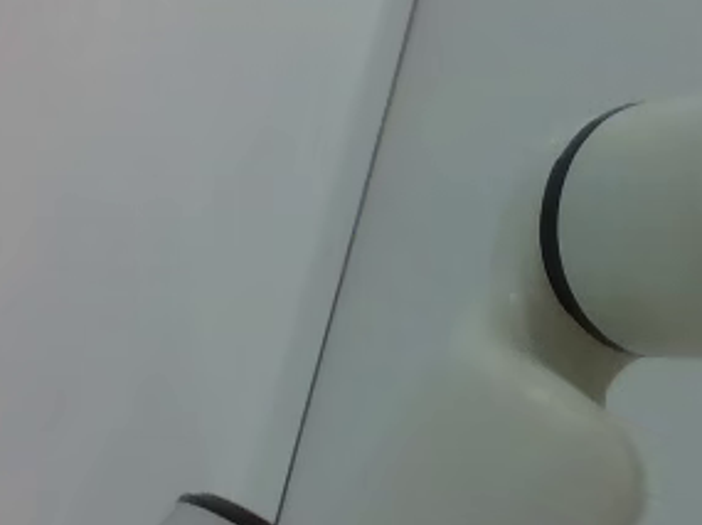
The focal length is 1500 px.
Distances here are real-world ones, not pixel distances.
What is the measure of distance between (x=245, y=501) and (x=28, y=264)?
0.830 ft

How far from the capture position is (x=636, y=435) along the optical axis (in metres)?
0.871

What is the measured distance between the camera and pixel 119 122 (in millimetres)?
755

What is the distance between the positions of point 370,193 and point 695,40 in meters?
0.229

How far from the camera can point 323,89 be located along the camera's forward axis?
3.064ft

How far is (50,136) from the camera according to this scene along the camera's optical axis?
0.710 m

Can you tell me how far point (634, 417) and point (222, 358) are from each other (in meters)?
0.243

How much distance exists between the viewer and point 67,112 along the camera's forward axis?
2.361ft

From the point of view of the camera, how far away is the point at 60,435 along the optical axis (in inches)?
29.04

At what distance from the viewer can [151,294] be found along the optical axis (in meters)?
0.792

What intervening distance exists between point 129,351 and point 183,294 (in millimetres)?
53

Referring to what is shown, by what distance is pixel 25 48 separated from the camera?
69.1cm

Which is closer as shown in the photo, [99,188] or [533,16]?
[99,188]

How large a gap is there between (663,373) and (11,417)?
0.382 meters

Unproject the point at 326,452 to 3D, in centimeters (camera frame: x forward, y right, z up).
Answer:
(93.5, -1.6, -11.8)

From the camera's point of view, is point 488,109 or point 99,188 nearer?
point 99,188

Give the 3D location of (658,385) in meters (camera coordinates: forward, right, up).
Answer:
(0.876, 0.182, -0.073)

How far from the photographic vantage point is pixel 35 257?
0.709 metres

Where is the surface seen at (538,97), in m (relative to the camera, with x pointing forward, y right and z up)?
(0.972, 0.121, 0.107)

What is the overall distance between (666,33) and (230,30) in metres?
0.292
